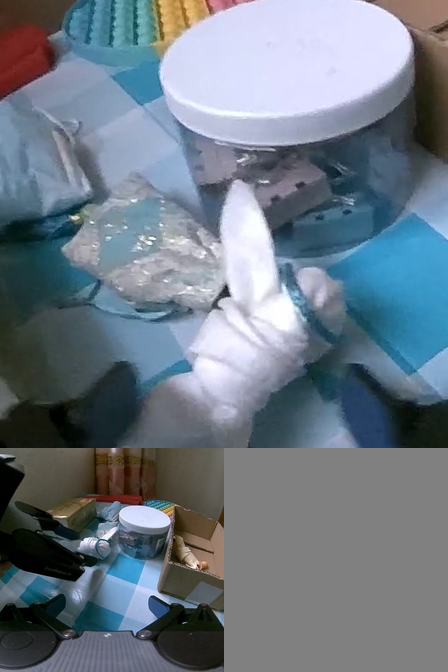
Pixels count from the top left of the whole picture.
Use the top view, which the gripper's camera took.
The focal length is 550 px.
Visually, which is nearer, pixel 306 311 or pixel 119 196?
pixel 306 311

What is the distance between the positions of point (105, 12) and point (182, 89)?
27.4 cm

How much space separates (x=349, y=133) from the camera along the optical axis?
176mm

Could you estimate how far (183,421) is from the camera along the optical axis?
0.483 ft

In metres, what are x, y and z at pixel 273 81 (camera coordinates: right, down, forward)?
(0.017, -0.048, 0.182)

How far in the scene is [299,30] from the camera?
0.205 metres

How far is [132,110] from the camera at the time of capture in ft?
1.056

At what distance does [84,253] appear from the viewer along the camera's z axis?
21.7 centimetres

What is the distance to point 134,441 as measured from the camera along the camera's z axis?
142mm

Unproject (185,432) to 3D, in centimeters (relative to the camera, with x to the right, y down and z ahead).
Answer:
(-1.1, 5.8, 14.6)

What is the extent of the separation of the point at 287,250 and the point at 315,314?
65 mm

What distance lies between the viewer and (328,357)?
7.11 inches

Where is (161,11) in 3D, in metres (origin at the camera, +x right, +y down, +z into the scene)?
(-0.049, -0.164, 0.401)

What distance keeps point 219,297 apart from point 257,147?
53mm

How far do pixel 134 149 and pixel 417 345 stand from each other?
0.182 m

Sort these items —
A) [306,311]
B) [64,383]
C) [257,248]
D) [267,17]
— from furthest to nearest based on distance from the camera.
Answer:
[267,17], [64,383], [257,248], [306,311]

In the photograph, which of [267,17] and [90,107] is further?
[90,107]

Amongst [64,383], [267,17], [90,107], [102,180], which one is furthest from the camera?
[90,107]

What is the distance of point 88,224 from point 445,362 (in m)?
0.149

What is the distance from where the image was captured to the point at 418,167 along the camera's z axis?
0.783ft

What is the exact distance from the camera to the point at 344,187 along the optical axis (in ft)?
0.638

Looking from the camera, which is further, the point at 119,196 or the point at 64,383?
the point at 119,196

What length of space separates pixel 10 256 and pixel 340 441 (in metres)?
0.175
